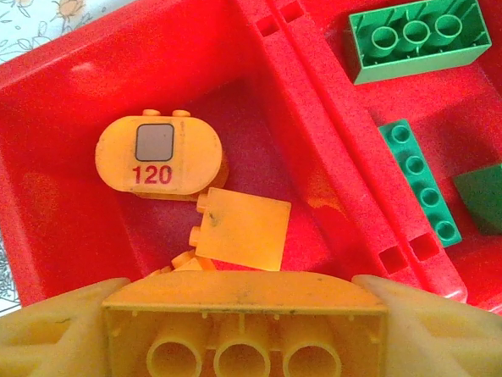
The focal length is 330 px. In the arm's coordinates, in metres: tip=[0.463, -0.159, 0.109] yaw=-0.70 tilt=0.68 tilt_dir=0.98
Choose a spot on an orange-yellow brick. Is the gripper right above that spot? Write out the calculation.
Orange-yellow brick: at (243, 322)
Spot straight below the gripper: (243, 294)
Gap right in the image ≈ 0.002 m
Gap up in the image ≈ -0.002 m
Image right, in the arm's axes = (cos(yaw), sin(yaw)) = (cos(-0.70), sin(-0.70)) = (0.765, -0.644)
Image up, in the arm's axes = (-sin(yaw), cos(yaw)) = (0.644, 0.765)
Move = gap right × image right + gap up × image up = 0.002 × (0.765, -0.644) + (-0.002) × (0.644, 0.765) = (0.000, -0.003) m
Goal = tip + move = (0.463, -0.159) + (0.000, -0.003) = (0.463, -0.162) m
Length of the move = √(0.000² + (-0.003)²) = 0.003 m
Lined up (within 0.02 m)? 0.003 < 0.02, so yes
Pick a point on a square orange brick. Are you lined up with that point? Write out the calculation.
Square orange brick: at (243, 230)
Spot straight below the gripper: (243, 294)
Gap right in the image ≈ -0.005 m
Gap up in the image ≈ 0.021 m
Image right, in the arm's axes = (cos(yaw), sin(yaw)) = (cos(-0.70), sin(-0.70)) = (0.765, -0.644)
Image up, in the arm's axes = (-sin(yaw), cos(yaw)) = (0.644, 0.765)
Move = gap right × image right + gap up × image up = -0.005 × (0.765, -0.644) + 0.021 × (0.644, 0.765) = (0.010, 0.019) m
Goal = tip + move = (0.463, -0.159) + (0.010, 0.019) = (0.473, -0.140) m
Length of the move = √(0.010² + 0.019²) = 0.021 m
Lined up (within 0.02 m)? 0.021 ≥ 0.02, so no
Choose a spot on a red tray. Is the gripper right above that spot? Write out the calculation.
Red tray: at (319, 122)
Spot straight below the gripper: (243, 294)
Gap right in the image ≈ 0.026 m
Gap up in the image ≈ 0.053 m
Image right, in the arm's axes = (cos(yaw), sin(yaw)) = (cos(-0.70), sin(-0.70)) = (0.765, -0.644)
Image up, in the arm's axes = (-sin(yaw), cos(yaw)) = (0.644, 0.765)
Move = gap right × image right + gap up × image up = 0.026 × (0.765, -0.644) + 0.053 × (0.644, 0.765) = (0.054, 0.024) m
Goal = tip + move = (0.463, -0.159) + (0.054, 0.024) = (0.517, -0.135) m
Length of the move = √(0.054² + 0.024²) = 0.059 m
Lined up (within 0.02 m)? 0.059 ≥ 0.02, so no
